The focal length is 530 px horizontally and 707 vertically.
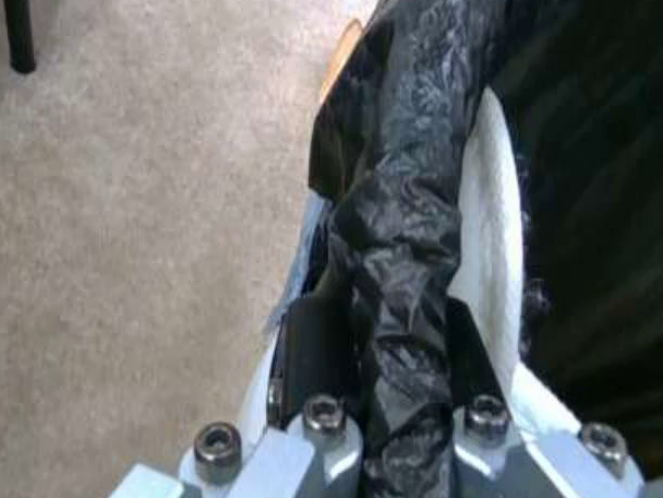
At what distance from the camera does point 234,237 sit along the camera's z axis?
576 millimetres

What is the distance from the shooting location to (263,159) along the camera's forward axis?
646mm

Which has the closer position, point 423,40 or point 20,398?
point 423,40

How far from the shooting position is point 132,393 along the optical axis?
17.91 inches

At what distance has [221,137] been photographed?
0.641m

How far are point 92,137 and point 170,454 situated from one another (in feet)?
0.939

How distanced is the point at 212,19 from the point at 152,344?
39.9 cm

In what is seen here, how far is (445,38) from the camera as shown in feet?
0.420

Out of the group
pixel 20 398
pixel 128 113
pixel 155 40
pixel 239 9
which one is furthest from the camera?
pixel 239 9

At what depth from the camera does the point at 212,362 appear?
0.495 m

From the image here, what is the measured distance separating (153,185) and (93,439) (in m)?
0.222

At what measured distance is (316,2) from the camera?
2.806 ft

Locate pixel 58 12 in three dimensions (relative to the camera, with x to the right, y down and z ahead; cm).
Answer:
(-33.1, -21.4, 65.1)

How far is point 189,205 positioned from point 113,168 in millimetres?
83

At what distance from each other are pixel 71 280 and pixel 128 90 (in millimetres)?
212

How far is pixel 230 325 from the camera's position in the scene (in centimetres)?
52.1

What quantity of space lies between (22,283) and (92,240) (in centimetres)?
6.9

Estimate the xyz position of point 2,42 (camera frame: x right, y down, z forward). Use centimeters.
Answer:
(-36.9, -17.3, 59.9)

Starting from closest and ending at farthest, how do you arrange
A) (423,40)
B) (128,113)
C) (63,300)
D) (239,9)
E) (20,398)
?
(423,40) → (20,398) → (63,300) → (128,113) → (239,9)

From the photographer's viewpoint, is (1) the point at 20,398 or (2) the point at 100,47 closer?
(1) the point at 20,398

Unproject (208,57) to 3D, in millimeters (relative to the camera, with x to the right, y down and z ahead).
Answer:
(-160, -186, 704)

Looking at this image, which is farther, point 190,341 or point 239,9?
point 239,9

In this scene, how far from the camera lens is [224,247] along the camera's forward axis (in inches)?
22.20
